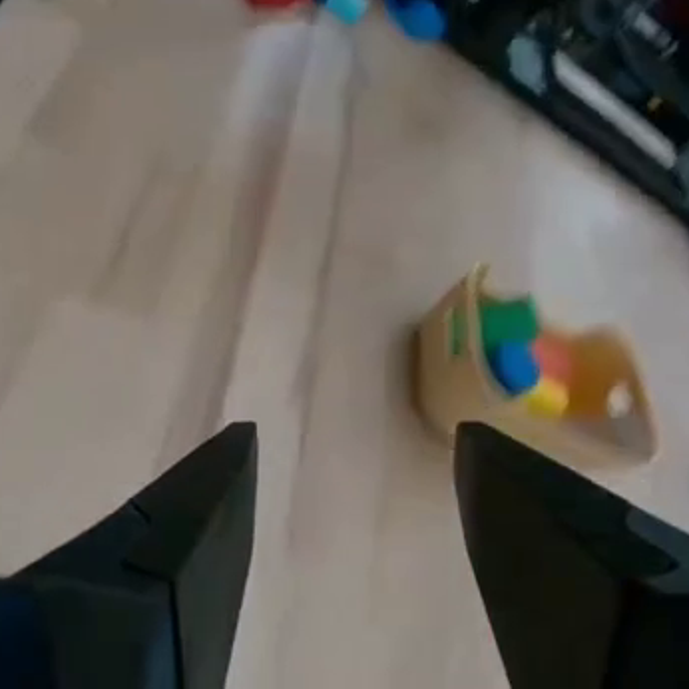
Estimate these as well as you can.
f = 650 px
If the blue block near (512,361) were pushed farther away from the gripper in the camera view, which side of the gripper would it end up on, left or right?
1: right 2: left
1
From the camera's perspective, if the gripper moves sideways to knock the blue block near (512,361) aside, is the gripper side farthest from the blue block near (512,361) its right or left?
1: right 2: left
2
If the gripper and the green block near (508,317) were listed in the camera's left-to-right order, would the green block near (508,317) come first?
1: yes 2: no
2
